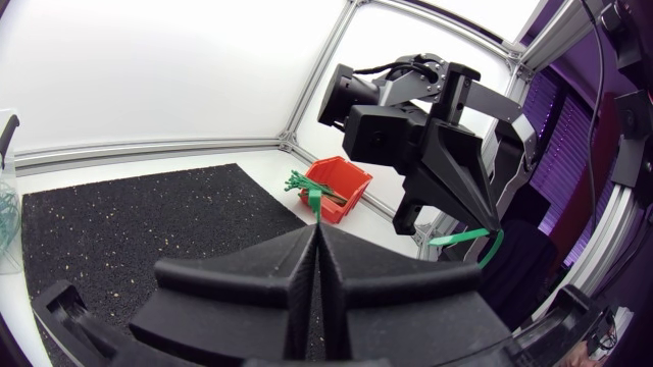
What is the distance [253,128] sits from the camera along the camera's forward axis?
82.7cm

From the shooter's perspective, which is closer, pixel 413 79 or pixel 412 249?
pixel 413 79

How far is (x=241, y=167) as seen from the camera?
673 mm

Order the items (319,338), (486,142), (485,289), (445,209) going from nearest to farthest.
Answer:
(445,209) → (319,338) → (486,142) → (485,289)

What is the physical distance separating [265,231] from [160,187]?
0.247 meters

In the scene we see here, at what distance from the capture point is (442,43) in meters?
0.669

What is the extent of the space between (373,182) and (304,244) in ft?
2.702

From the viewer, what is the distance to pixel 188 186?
1.504 feet

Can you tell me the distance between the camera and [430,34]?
683mm

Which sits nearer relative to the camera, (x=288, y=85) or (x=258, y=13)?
(x=258, y=13)

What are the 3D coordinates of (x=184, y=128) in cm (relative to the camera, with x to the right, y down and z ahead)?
(-37.9, -10.8, 57.8)

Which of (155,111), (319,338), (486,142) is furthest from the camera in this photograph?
(486,142)

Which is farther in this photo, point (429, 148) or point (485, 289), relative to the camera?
point (485, 289)

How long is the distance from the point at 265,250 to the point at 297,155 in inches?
36.16

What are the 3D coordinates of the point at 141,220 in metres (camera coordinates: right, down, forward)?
(-0.305, 0.094, 0.309)

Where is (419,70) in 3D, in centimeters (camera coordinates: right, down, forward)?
(10.0, -9.3, 19.6)

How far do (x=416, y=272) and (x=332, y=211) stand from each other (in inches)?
21.79

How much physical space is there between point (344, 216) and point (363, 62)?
0.580m

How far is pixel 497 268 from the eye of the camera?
72.8cm

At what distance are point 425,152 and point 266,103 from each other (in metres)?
0.734

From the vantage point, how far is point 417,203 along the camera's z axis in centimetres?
17.6

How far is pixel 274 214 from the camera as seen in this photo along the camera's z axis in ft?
1.734

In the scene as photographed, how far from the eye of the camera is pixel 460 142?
0.147 m
